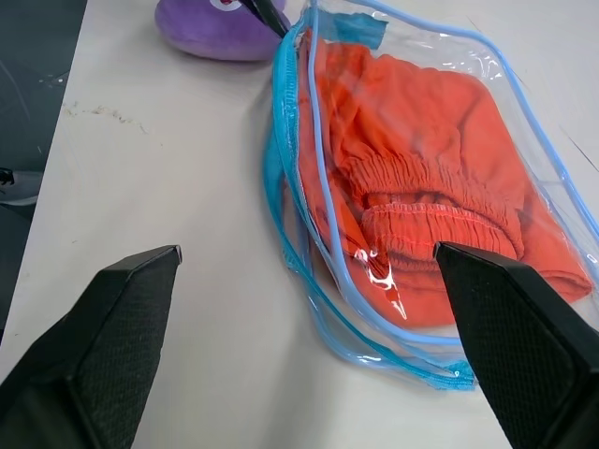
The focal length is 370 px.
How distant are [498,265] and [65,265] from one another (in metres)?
0.175

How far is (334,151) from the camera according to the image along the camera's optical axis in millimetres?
190

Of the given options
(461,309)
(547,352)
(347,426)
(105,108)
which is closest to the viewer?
(547,352)

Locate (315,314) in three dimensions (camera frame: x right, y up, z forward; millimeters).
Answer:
(11, -44, 176)

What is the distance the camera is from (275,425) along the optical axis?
0.147 meters

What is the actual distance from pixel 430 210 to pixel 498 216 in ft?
0.125

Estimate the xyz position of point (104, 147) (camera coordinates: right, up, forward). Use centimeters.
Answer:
(-11.1, 4.4, 21.6)

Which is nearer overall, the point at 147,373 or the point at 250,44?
the point at 147,373

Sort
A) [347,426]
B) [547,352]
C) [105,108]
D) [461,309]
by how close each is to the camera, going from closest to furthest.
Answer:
[547,352]
[461,309]
[347,426]
[105,108]

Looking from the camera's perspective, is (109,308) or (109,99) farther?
(109,99)

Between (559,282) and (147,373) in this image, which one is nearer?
(147,373)

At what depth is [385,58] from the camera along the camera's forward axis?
244 mm

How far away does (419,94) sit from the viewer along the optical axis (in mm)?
235

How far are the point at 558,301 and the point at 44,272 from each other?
18.8cm

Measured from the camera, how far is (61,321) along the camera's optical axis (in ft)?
0.204

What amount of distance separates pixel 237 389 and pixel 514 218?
0.162 metres

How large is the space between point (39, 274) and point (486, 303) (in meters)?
0.177

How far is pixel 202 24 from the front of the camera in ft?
0.784

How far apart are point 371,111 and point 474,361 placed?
0.161 metres

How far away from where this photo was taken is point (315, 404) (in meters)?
0.155

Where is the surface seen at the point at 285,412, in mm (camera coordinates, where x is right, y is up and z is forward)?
(-3, -79, 151)

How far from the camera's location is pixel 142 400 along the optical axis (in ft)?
0.246

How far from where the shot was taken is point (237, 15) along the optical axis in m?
0.242
